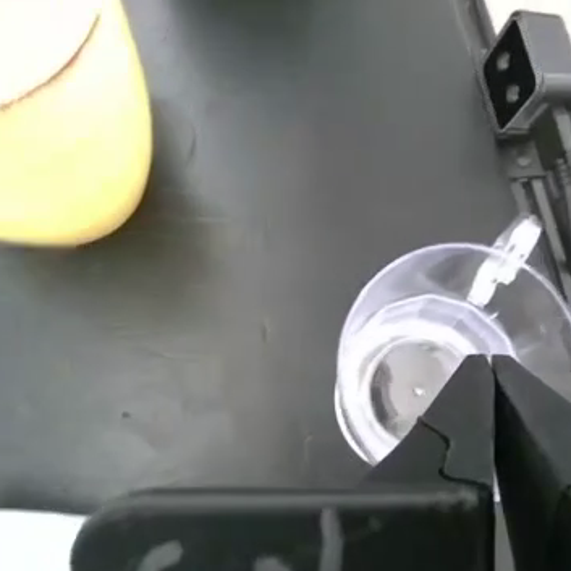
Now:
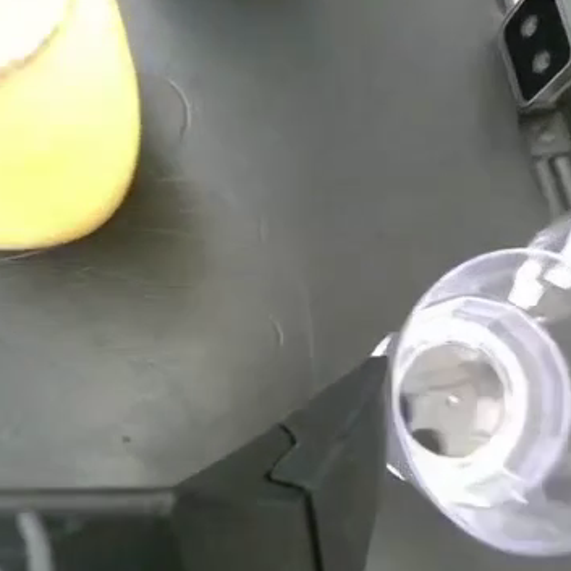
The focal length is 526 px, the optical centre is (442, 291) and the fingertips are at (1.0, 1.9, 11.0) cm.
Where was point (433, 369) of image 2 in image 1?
[403, 363]
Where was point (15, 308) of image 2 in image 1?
[35, 297]
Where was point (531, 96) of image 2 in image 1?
[505, 123]
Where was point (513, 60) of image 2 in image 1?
[490, 91]
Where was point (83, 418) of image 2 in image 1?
[91, 395]
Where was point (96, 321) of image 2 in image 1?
[106, 312]
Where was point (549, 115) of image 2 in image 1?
[524, 141]
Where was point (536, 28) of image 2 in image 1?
[509, 63]
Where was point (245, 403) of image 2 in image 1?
[236, 391]
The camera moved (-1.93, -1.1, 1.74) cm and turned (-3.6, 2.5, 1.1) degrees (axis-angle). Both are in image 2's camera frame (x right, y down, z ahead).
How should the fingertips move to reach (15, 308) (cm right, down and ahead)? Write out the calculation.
Same point in image 1: (35, 297)
Lens distortion: small
Corrected for the turn = (35, 297) rotated by (3.6, -2.5, -1.1) degrees = (-3, 272)
Shift in y = 272 - 308 = -36 px
Pixels from centre = 272 - 291 = -19 px
Depth = (focal length · move down - pixels from centre · move ahead) / shift = (526 · (-1.1) - (-19) · 1.74) / (-36) = (-578.6 - (-33.06)) / (-36) = -545.54 / (-36) = 15.2 cm
Right of the camera ≈ -12.6 cm
Down from the camera ≈ 0.5 cm
From the fingertips = (right, down, depth) - fingertips = (-12.6, 0.5, 15.2) - (1.0, 1.9, 11.0) = (-13.6, -1.4, 4.2) cm
Would the fingertips close on that exact spot? no
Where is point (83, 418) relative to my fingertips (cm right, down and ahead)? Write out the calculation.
Same point in image 1: (91, 395)
Lens distortion: small
Corrected for the turn = (91, 395) rotated by (3.6, -2.5, -1.1) degrees = (63, 371)
Shift in y = 371 - 418 = -47 px
Pixels from centre = 371 - 291 = 80 px
Depth = (focal length · move down - pixels from centre · move ahead) / shift = (526 · (-1.1) - 80 · 1.74) / (-47) = (-578.6 - 139.2) / (-47) = -717.8 / (-47) = 15.3 cm
Right of the camera ≈ -10.6 cm
Down from the camera ≈ 3.7 cm
From the fingertips = (right, down, depth) - fingertips = (-10.6, 3.7, 15.3) - (1.0, 1.9, 11.0) = (-11.6, 1.8, 4.3) cm
Would the fingertips close on that exact spot? no
